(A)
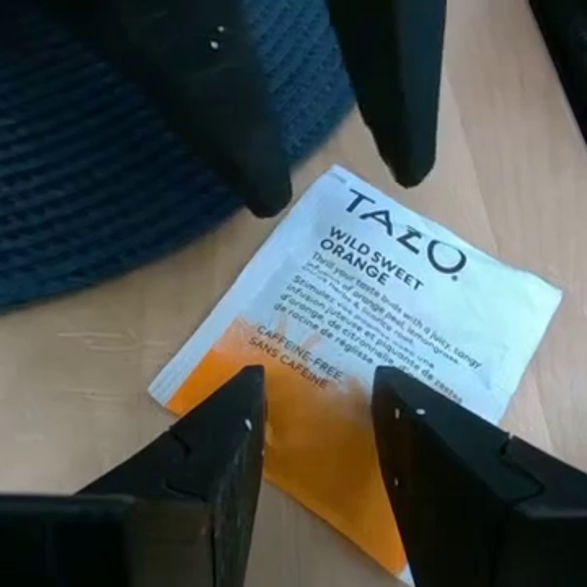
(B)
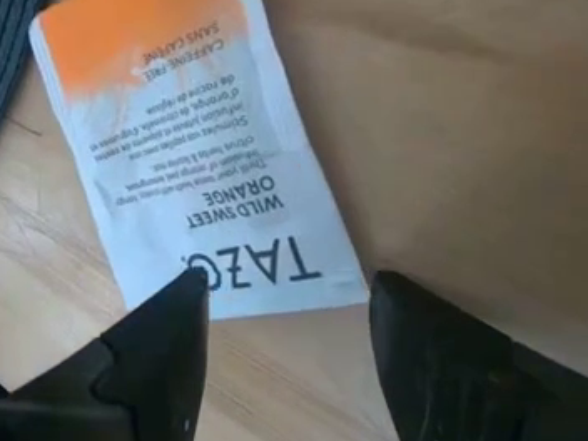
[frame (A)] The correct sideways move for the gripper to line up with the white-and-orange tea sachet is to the right.
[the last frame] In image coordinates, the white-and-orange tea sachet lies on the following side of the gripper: left.
